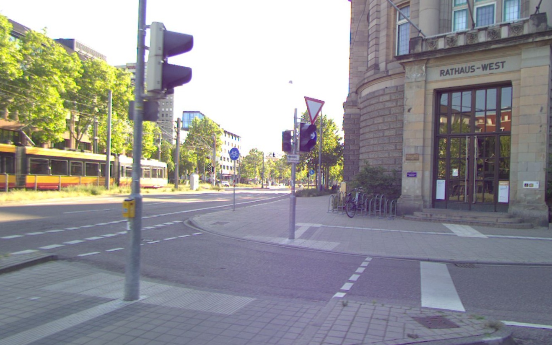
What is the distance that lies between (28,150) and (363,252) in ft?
102

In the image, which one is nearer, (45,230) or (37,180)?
(45,230)

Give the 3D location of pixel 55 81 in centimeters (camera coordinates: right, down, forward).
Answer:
(-2418, -966, 4651)

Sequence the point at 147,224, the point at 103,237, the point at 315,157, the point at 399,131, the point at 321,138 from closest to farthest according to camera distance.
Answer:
the point at 103,237
the point at 147,224
the point at 399,131
the point at 315,157
the point at 321,138

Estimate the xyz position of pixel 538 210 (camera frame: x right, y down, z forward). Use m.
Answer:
(9.72, 1.34, 14.94)

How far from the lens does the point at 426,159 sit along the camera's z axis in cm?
1793

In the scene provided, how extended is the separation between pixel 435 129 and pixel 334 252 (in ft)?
39.5

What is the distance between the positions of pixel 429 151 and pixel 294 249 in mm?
11245

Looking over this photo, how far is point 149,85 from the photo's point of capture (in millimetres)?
4640

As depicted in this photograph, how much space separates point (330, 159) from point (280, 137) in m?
53.8

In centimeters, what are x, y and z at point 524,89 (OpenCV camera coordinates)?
(949, -302, 1552)

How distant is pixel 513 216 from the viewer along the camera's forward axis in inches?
596

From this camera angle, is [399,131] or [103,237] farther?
[399,131]

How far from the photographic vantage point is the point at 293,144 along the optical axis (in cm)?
1125

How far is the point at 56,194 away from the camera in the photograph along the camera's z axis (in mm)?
21774

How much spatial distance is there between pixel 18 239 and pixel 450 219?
14.2 m

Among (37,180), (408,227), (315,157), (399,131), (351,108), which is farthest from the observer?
(315,157)

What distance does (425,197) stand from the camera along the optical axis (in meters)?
17.9

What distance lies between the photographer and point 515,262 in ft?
27.3

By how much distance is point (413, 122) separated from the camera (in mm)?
18127

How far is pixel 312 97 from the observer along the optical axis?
38.0 feet

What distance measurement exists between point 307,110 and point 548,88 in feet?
35.2

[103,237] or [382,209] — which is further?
[382,209]
